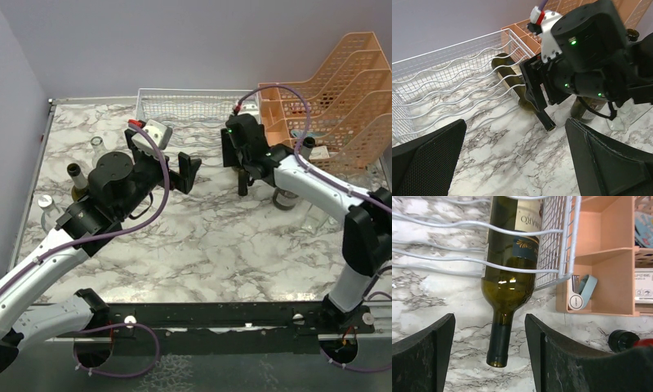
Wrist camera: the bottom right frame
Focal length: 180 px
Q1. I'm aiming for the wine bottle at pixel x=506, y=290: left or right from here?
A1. right

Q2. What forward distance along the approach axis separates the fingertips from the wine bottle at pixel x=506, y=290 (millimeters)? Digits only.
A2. 66

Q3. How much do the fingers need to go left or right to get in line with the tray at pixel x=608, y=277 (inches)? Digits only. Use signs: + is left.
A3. -6.6

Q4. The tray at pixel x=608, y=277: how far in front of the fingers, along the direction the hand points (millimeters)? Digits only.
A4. 102

